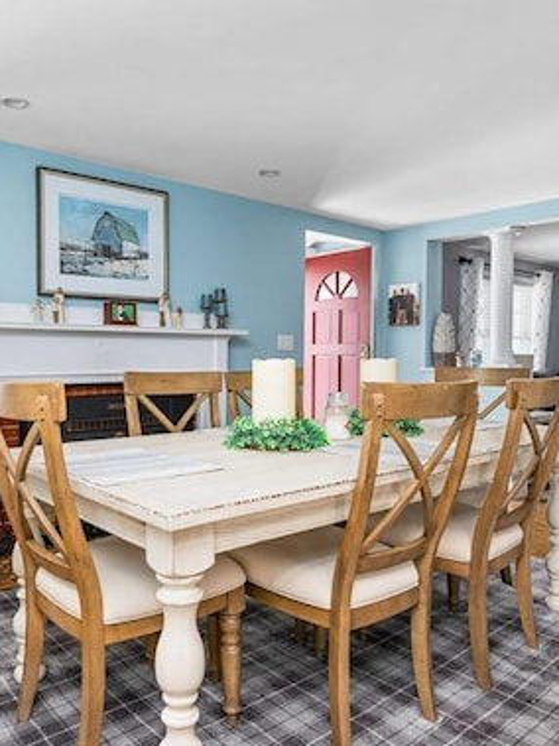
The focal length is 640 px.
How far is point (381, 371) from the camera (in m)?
2.348
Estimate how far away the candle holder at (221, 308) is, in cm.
449.2
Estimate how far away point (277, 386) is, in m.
2.115
